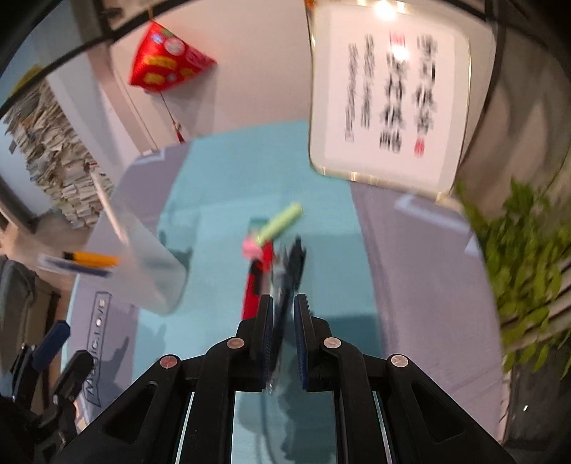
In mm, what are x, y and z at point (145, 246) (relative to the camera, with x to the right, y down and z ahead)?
(-114, 2, 157)

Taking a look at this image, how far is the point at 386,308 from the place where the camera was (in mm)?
177

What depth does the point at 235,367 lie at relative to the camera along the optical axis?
69mm

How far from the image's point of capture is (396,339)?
0.529 feet

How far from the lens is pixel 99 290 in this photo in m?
0.23

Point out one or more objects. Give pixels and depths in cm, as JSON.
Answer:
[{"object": "table mat", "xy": [228, 199], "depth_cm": 26.9}, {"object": "pink eraser", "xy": [252, 246], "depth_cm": 21.6}, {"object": "frosted pen cup", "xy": [142, 264], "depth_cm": 15.3}, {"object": "red pen", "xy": [257, 281], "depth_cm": 19.9}, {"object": "dark pen", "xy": [290, 271], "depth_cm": 19.9}, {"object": "green highlighter", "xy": [280, 222], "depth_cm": 22.3}]

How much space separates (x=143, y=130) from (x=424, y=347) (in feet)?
2.71

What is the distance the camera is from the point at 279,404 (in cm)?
14.7

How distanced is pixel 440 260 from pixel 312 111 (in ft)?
0.73

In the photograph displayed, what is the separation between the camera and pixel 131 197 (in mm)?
311

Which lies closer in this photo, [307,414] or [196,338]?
[307,414]

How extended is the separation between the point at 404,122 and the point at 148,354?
0.38 metres

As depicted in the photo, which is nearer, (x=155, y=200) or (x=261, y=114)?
(x=155, y=200)

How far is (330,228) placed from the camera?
0.23 m

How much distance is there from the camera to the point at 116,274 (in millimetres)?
128

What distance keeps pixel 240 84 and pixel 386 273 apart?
53.9 centimetres

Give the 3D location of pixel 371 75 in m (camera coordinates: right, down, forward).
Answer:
(0.098, -0.188, 0.177)

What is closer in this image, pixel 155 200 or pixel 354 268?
pixel 354 268
